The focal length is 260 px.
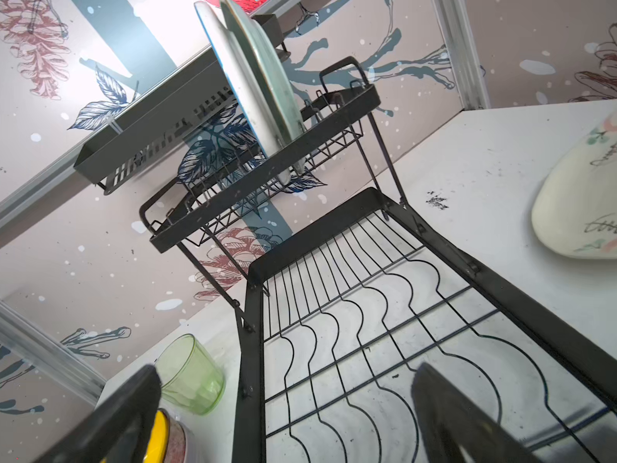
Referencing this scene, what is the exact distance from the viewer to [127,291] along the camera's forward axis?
2.001 ft

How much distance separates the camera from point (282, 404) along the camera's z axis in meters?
0.310

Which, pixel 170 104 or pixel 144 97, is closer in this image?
pixel 170 104

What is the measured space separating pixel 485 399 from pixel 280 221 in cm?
51.7

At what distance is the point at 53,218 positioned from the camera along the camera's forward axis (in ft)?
1.685

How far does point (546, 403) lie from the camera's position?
0.739ft

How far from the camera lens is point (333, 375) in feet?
1.026

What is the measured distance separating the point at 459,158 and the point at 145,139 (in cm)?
57.9

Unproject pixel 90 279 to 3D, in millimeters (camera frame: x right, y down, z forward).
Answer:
(-522, 106, 573)

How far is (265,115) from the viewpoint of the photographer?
0.232m

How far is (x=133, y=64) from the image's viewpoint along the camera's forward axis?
487mm

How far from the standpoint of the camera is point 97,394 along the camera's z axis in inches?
24.52

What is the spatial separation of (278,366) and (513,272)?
0.988 feet

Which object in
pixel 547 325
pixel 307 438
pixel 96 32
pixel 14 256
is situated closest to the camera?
pixel 547 325

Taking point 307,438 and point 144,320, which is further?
point 144,320

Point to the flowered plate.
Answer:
(599, 188)

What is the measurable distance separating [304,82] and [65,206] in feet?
1.943

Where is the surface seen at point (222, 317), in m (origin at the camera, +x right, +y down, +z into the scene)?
(-0.193, 0.177, 0.562)
